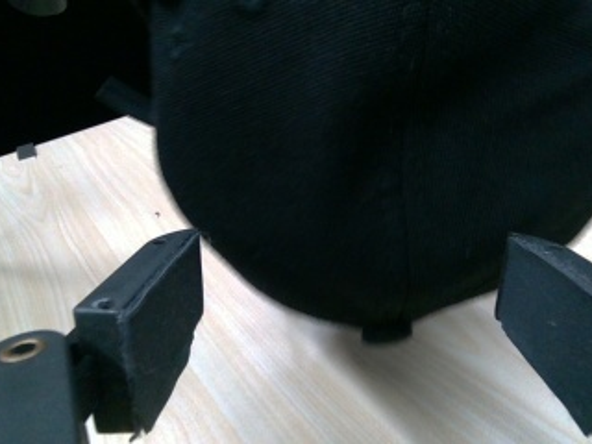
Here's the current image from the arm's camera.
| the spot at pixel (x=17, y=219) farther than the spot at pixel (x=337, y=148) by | 12 inches |
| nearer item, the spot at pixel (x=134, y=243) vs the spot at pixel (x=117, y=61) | the spot at pixel (x=134, y=243) |
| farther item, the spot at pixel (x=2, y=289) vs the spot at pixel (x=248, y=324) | the spot at pixel (x=2, y=289) |
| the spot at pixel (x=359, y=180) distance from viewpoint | 5 inches |
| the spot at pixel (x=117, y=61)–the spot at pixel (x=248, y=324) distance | 45 inches |
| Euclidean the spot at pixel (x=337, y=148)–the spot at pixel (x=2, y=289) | 13 inches |
